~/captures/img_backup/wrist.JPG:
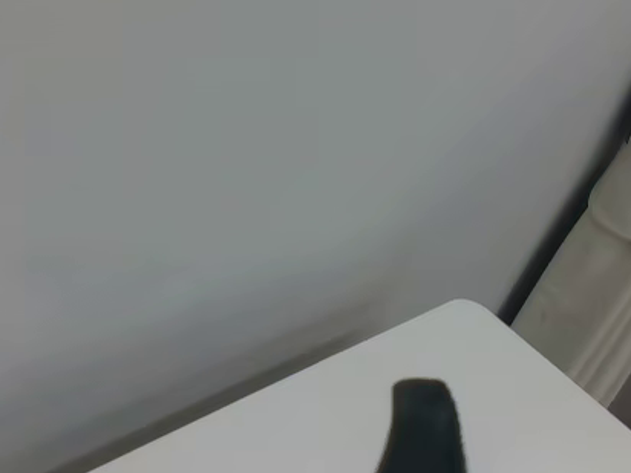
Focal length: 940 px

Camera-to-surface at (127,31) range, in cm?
About 47.6 cm.
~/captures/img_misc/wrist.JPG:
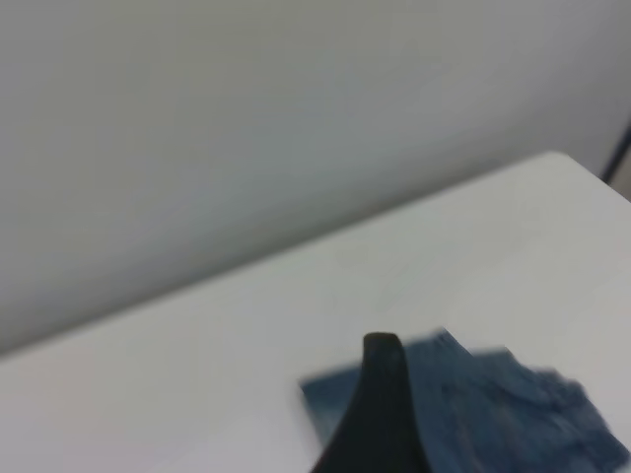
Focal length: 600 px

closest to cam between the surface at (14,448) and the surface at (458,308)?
The surface at (14,448).
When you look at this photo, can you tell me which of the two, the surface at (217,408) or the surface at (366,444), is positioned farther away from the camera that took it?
The surface at (217,408).
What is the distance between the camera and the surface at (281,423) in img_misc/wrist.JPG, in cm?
About 62.4 cm.
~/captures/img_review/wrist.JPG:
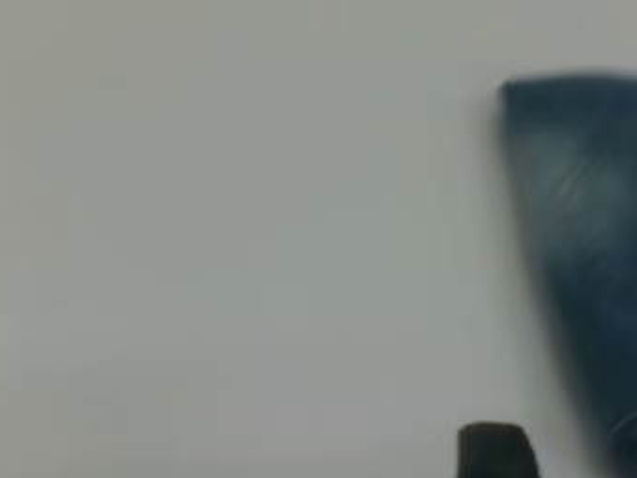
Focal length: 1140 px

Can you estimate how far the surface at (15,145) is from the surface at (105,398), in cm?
About 15.1 cm.
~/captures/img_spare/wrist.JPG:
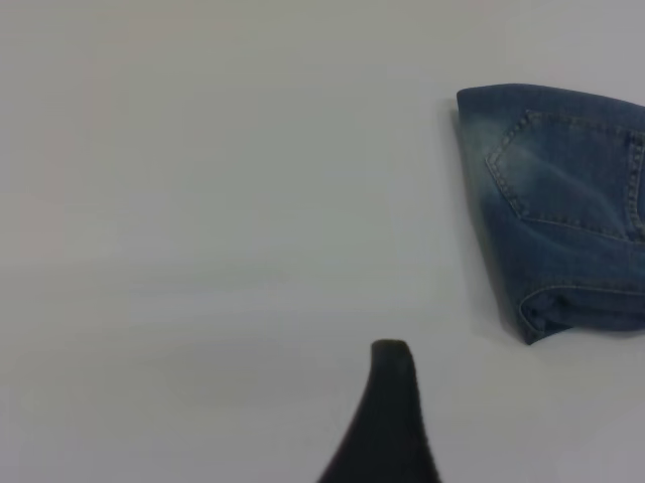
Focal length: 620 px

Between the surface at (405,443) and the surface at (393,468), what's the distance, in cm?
About 0.7 cm.
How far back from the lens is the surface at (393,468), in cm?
About 8.2 cm.
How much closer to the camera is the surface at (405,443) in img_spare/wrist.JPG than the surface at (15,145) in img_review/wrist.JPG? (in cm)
48.4 cm.
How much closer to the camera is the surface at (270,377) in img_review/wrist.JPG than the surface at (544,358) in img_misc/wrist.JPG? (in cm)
19.5 cm.
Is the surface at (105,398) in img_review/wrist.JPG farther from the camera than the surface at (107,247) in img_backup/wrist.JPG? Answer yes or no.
No.
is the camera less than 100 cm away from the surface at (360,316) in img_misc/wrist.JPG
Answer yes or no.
Yes.
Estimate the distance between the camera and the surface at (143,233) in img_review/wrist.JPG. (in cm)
About 54.5 cm.
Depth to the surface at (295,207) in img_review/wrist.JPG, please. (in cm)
About 55.7 cm.
